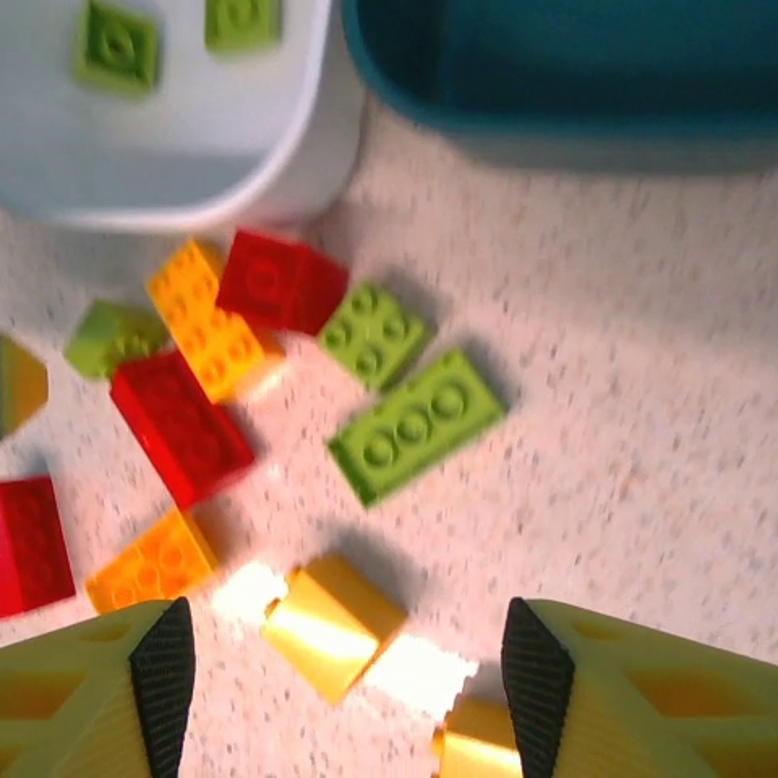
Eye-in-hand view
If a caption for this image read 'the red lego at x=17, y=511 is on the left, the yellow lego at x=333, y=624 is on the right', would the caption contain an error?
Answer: No
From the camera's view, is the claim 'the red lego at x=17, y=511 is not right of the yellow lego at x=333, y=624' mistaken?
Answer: No
